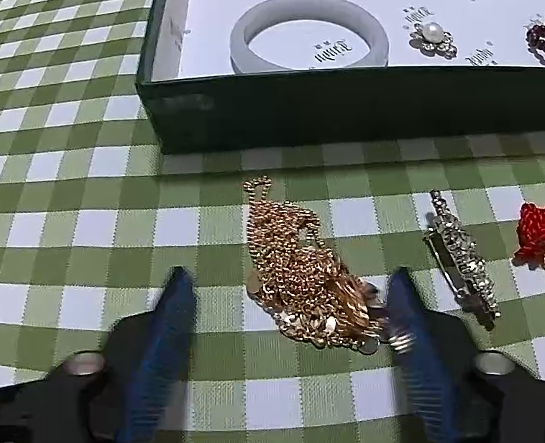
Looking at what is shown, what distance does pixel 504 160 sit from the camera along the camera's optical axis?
15.4cm

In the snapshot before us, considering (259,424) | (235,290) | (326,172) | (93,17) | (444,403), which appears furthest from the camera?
(93,17)

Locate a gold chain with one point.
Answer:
(307, 272)

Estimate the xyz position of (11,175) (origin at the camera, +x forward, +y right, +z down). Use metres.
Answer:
(0.158, -0.107, -0.016)

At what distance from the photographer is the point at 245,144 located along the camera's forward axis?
0.158m

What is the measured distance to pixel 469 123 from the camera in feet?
0.507

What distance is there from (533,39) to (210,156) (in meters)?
0.174

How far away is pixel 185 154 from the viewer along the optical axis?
0.160 m

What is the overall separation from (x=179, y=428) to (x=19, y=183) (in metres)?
0.111

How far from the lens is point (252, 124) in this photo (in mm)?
148

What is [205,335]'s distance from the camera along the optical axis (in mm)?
125

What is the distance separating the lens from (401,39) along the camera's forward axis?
192 mm

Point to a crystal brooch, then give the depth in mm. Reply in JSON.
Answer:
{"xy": [460, 252], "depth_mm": 129}

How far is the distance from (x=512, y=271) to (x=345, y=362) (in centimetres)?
6.3

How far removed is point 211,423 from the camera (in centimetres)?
11.1

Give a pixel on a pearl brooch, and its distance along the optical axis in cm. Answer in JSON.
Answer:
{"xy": [431, 41], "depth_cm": 18.5}

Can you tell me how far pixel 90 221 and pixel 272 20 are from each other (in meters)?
0.126

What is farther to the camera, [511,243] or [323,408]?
[511,243]

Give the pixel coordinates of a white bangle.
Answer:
[309, 43]

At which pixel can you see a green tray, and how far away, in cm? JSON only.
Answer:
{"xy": [436, 114], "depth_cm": 14.9}

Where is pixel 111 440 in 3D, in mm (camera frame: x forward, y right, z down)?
(66, -27, 38)

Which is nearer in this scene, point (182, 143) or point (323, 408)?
point (323, 408)
